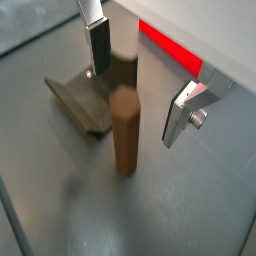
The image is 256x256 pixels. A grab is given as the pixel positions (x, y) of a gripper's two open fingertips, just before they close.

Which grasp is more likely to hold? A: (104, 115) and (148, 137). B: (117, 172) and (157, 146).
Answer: A

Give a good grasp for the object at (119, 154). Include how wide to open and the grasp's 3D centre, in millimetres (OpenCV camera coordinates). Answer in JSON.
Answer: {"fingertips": [[102, 127], [148, 126]], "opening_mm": 52, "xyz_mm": [0, -1, 175]}

